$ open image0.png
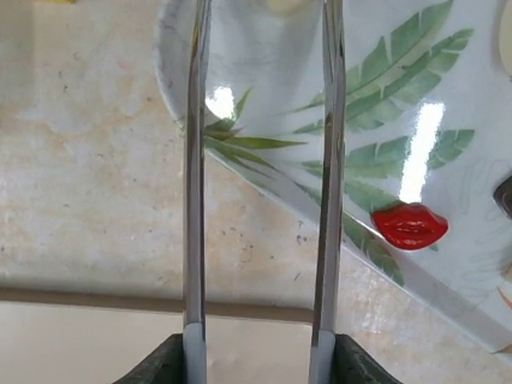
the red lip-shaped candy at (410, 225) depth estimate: 226 millimetres
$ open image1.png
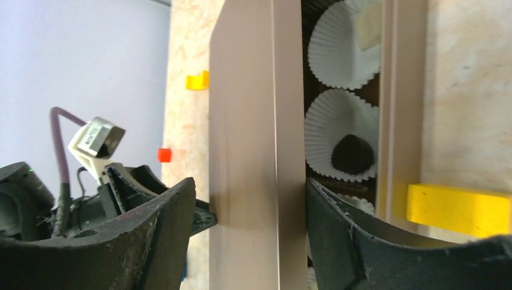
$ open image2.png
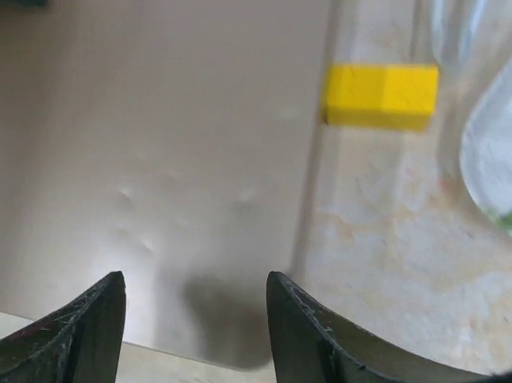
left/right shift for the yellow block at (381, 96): 90 millimetres right
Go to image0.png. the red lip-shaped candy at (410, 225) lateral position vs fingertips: 63 millimetres right
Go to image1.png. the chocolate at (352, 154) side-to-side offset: 82 millimetres right
